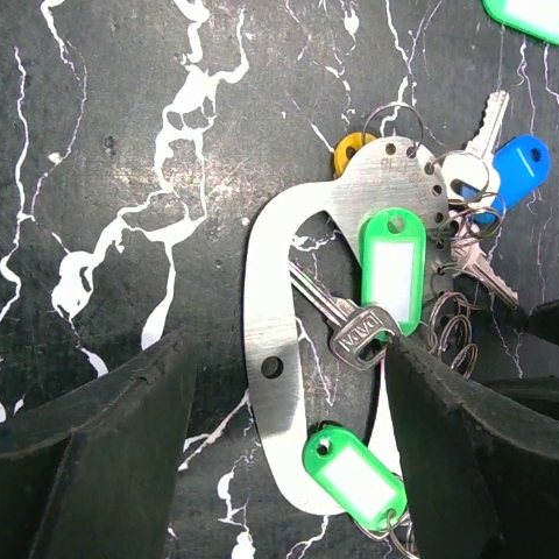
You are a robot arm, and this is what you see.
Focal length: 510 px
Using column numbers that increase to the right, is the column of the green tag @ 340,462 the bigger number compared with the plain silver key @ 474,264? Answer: No
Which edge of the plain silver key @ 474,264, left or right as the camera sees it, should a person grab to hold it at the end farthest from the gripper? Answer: Right
